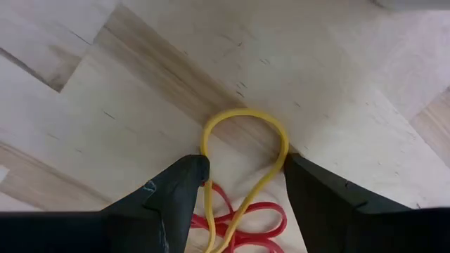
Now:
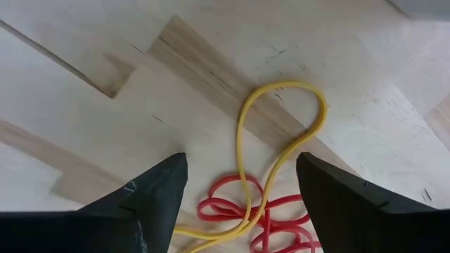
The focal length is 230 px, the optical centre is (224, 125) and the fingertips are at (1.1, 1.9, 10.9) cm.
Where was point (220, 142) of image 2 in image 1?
[183, 146]
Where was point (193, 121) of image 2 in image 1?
[149, 121]
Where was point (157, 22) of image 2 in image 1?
[101, 10]
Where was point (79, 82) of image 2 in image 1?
[22, 74]
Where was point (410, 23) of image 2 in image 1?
[388, 14]
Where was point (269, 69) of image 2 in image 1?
[227, 63]
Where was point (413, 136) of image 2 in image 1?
[398, 143]
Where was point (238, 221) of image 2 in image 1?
[207, 233]
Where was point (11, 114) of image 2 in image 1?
out of view
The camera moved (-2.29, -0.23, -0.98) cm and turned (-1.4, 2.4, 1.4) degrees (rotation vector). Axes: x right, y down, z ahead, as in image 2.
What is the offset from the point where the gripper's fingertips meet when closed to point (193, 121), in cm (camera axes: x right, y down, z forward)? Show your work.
In image 1: (149, 121)
Lens distortion: small
Corrected for the turn = (149, 121) rotated by (1.4, -2.4, -1.4) degrees = (138, 117)
Disparity in x = 138 − 193 = -55 px
Pixels from centre = 138 − 224 = -86 px
Depth = (focal length × move right − pixels from centre × move ahead) / disparity = (230 × (-2.29) − (-86) × (-0.98)) / (-55) = (-526.7 − 84.28) / (-55) = -610.98 / (-55) = 11.1 cm
Right of the camera = (x − centre x) × depth / focal length = (193 − 224) × 11.1 / 230 = -1.5 cm
Down from the camera = (y − centre y) × depth / focal length = (121 − 125) × 11.1 / 230 = -0.2 cm
Offset = (right, down, depth) − fingertips = (-1.5, -0.2, 11.1) − (1.1, 1.9, 10.9) = (-2.6, -2.1, 0.2) cm
Between the fingers? no
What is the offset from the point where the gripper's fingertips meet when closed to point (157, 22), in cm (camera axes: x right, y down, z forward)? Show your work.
In image 1: (101, 10)
Lens distortion: small
Corrected for the turn = (101, 10) rotated by (1.4, -2.4, -1.4) degrees = (84, 3)
Disparity in x = 84 − 157 = -73 px
Pixels from centre = 84 − 224 = -140 px
Depth = (focal length × move right − pixels from centre × move ahead) / disparity = (230 × (-2.29) − (-140) × (-0.98)) / (-73) = (-526.7 − 137.2) / (-73) = -663.9 / (-73) = 9.1 cm
Right of the camera = (x − centre x) × depth / focal length = (157 − 224) × 9.1 / 230 = -2.7 cm
Down from the camera = (y − centre y) × depth / focal length = (22 − 125) × 9.1 / 230 = -4.1 cm
Offset = (right, down, depth) − fingertips = (-2.7, -4.1, 9.1) − (1.1, 1.9, 10.9) = (-3.8, -6.0, -1.8) cm
Between the fingers? no
